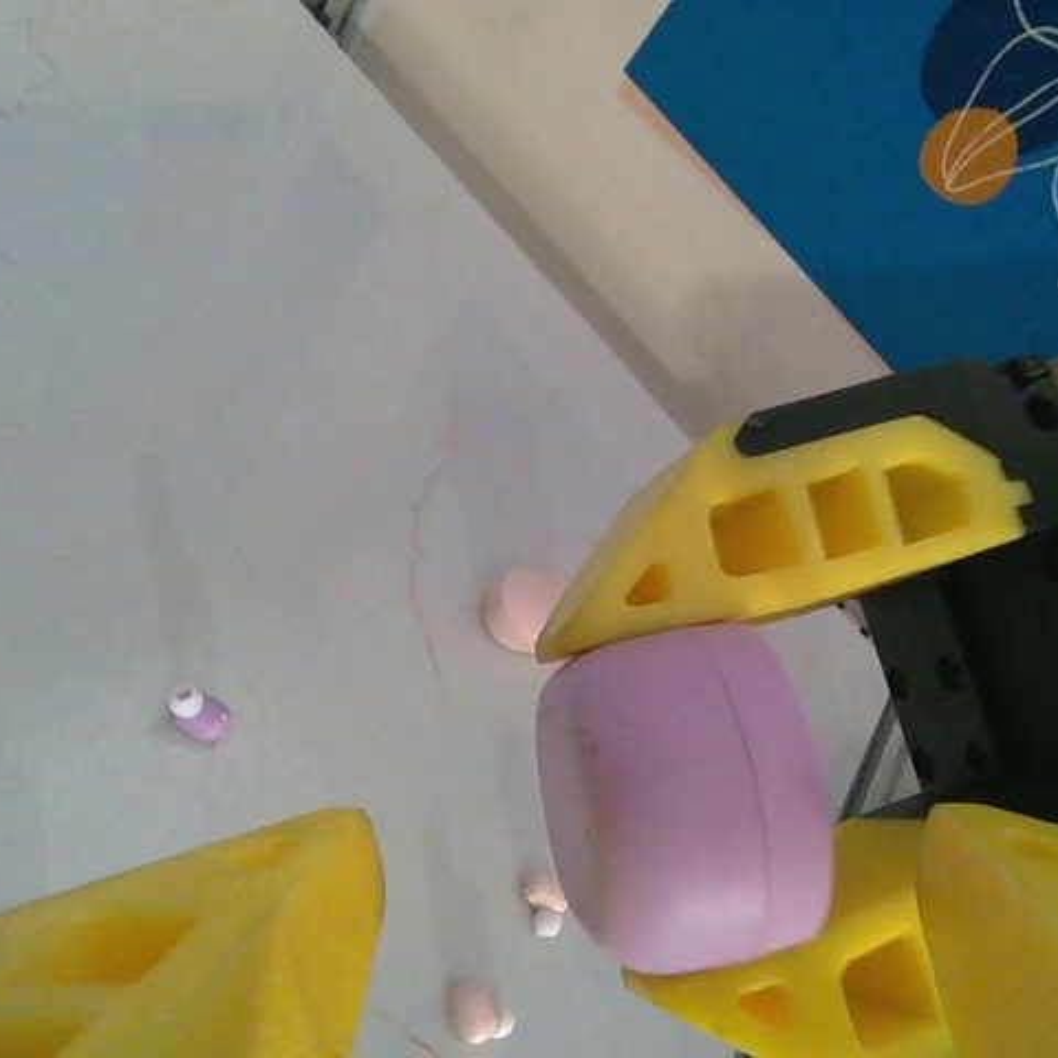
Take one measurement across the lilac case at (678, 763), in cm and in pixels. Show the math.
Real size ≈ 3.8 cm
Opposite edges: (678, 629), (678, 973)
Size in pixels = 973 − 629 = 344 px
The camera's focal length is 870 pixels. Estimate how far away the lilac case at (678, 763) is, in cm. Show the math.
Distance = focal length × real size / size in pixels = 870 × 3.8 / 344 = 9.6 cm
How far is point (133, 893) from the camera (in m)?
0.073
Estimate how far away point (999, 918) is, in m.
0.075
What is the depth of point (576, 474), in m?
0.558
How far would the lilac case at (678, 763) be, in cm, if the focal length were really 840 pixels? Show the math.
Distance = focal length × real size / size in pixels = 840 × 3.8 / 344 = 9.3 cm
